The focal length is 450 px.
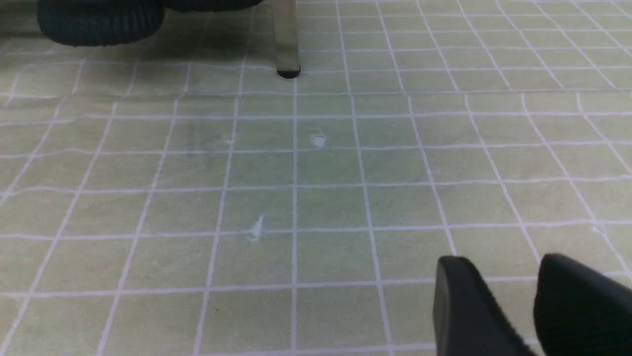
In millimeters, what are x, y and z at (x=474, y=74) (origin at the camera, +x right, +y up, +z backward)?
(138, 104, -419)

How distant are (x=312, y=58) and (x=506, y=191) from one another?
0.758 ft

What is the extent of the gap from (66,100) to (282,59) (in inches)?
7.54

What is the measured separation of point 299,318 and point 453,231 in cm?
11.2

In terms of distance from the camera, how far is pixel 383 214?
11.59 inches

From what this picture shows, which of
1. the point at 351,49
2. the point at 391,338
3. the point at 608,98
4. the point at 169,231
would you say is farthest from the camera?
the point at 351,49

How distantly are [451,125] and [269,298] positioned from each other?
8.13 inches

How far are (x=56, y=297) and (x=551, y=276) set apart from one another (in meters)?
0.252

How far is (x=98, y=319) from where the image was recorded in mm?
241

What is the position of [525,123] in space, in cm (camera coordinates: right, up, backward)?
(16.1, 5.0, -36.4)

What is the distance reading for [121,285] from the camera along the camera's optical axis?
0.841ft

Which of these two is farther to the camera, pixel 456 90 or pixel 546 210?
pixel 456 90

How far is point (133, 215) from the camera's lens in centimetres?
29.5

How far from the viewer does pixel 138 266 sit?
0.266 meters

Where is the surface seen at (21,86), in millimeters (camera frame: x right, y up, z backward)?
(-276, 91, -407)

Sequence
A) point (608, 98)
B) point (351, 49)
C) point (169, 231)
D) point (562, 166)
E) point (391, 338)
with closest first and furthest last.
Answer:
point (391, 338), point (169, 231), point (562, 166), point (608, 98), point (351, 49)

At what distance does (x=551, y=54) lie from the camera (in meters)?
0.445

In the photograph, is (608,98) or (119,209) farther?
(608,98)

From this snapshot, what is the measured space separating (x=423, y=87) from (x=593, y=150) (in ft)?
0.477

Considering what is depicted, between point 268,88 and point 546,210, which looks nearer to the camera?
point 546,210

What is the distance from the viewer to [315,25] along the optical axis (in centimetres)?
49.3

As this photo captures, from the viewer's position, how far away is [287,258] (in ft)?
0.884

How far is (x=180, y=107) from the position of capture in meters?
0.382
